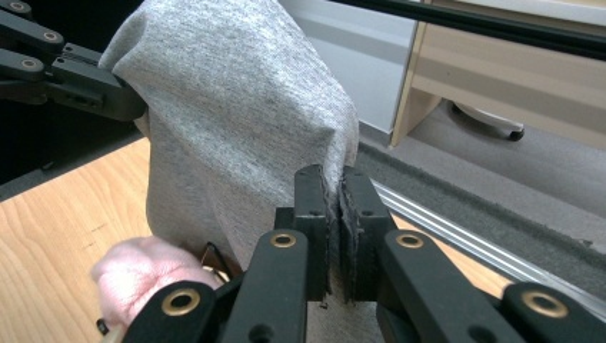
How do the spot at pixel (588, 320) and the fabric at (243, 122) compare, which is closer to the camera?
the spot at pixel (588, 320)
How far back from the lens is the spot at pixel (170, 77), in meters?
0.134 m
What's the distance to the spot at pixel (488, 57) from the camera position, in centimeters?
108.1 cm
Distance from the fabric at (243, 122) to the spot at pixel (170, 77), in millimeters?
41 mm
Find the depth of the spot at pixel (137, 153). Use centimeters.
52.7 cm
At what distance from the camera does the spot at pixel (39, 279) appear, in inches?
13.9 in
